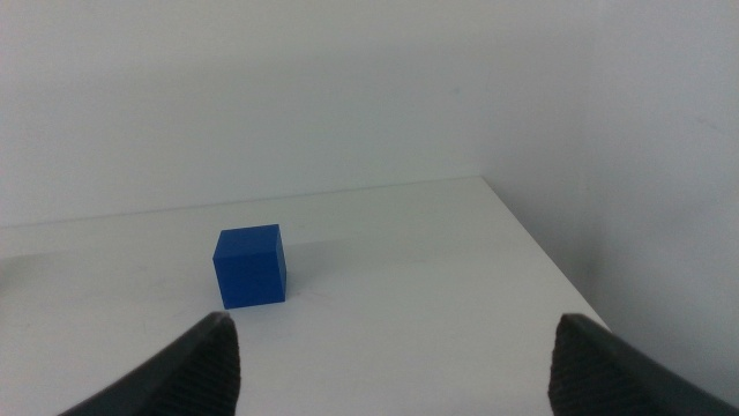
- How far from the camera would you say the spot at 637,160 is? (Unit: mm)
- Somewhere near 568 millimeters.
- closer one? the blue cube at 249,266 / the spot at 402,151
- The blue cube at 249,266 is nearer the lens.
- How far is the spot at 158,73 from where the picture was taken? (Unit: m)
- Looks like 0.591 meters.
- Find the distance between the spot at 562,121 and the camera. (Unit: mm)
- Roughly 662 millimeters.
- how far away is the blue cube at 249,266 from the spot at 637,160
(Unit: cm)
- My estimate is 42.6 centimeters.
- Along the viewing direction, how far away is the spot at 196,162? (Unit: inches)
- 25.3 inches from the camera.
